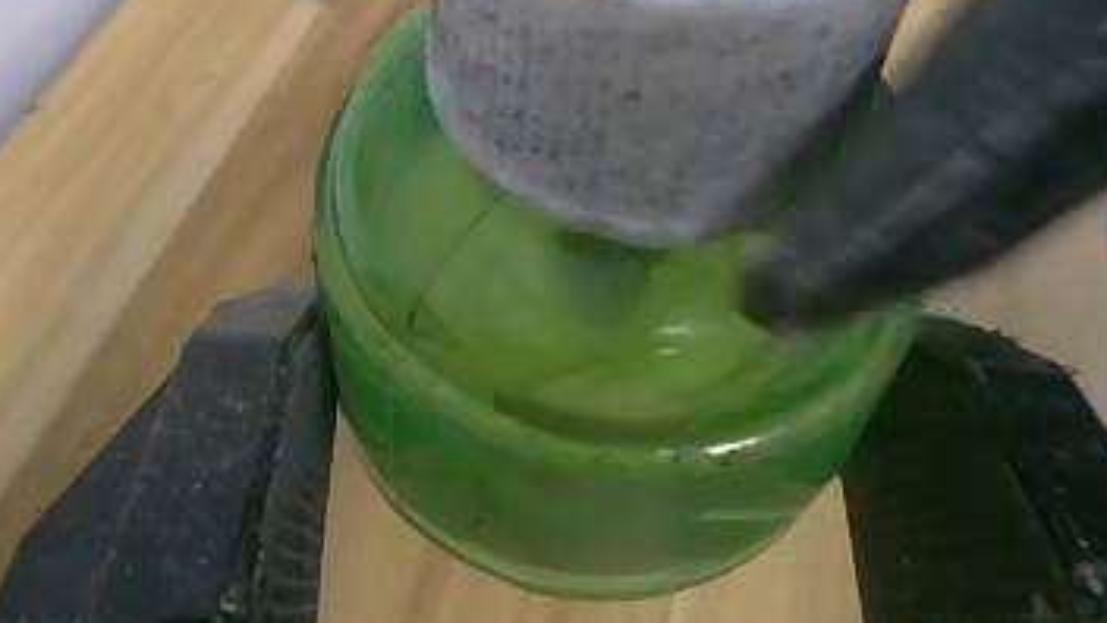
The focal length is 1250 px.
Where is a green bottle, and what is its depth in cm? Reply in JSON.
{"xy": [567, 404], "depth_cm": 7.4}
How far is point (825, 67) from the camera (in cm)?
6.0
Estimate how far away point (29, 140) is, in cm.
32.9
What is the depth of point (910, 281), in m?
0.071
